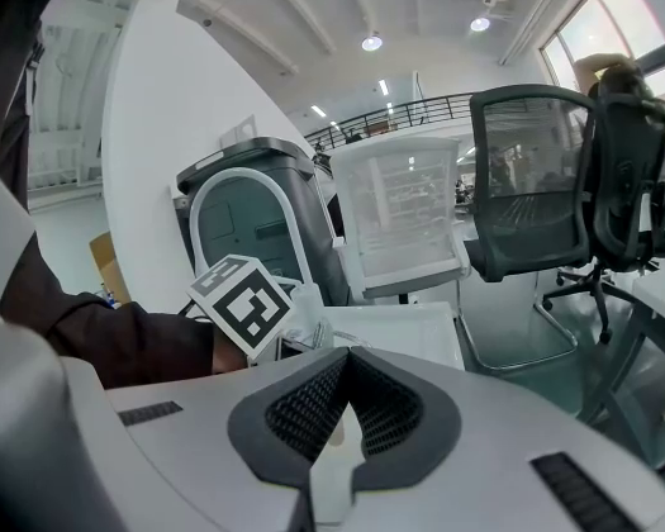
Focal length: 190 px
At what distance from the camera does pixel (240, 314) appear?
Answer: 0.155 m
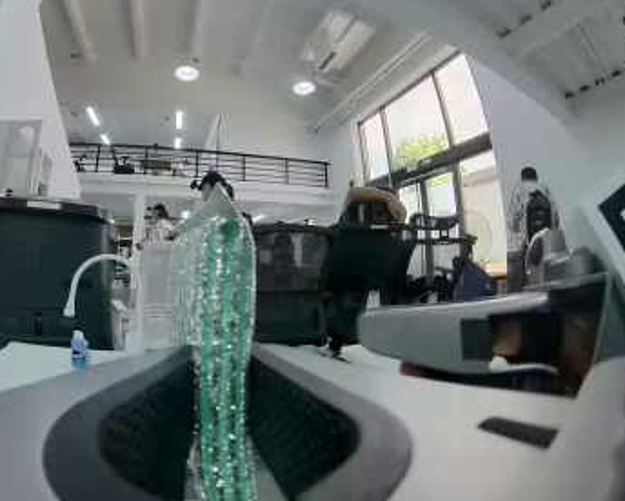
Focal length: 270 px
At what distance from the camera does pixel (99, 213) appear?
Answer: 0.841 m
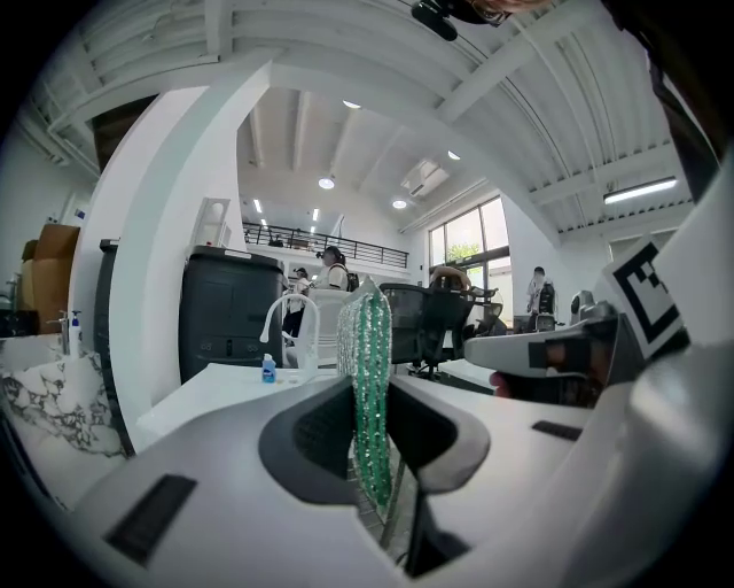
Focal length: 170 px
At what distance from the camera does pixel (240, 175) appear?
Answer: 4.132 m
